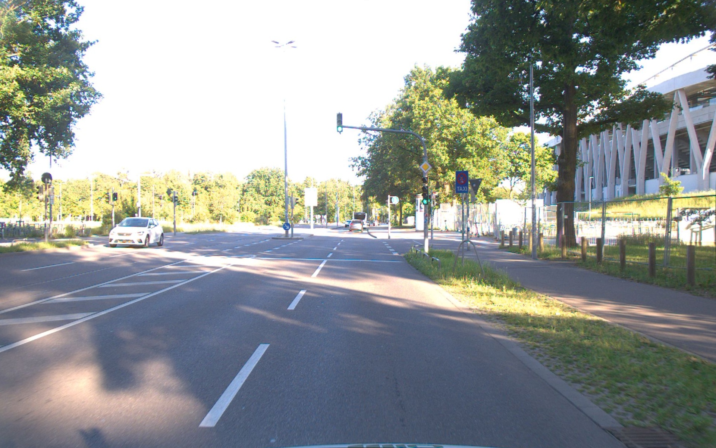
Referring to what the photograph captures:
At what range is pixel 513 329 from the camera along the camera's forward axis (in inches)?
343

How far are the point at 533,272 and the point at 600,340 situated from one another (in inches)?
388

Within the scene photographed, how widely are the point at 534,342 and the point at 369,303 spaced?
4066mm

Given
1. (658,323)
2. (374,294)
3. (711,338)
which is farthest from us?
(374,294)

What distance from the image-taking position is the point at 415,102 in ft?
244

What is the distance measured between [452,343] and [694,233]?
91.1 ft

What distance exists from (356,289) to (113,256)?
41.7ft

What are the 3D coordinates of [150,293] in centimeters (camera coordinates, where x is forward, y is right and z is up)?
(1229, -435, -142)

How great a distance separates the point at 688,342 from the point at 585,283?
21.9 ft

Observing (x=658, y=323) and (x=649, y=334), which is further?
(x=658, y=323)

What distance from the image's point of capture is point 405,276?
16.7 metres

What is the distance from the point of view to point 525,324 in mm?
9015

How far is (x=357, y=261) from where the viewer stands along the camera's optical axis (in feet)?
73.3

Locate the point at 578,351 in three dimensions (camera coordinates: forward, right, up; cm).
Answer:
(721, 257, -149)

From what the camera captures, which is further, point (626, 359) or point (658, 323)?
point (658, 323)

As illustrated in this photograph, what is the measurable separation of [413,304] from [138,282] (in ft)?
22.1

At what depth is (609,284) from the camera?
13.9m

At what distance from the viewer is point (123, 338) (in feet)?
25.3

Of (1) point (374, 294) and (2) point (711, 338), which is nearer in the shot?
(2) point (711, 338)

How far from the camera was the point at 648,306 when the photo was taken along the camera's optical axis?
10.6m

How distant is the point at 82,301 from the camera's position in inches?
429

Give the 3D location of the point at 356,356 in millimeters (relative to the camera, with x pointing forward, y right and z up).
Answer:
(6817, -83, -1471)

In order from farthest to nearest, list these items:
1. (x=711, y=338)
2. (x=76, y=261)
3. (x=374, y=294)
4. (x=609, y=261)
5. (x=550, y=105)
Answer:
(x=550, y=105) → (x=76, y=261) → (x=609, y=261) → (x=374, y=294) → (x=711, y=338)
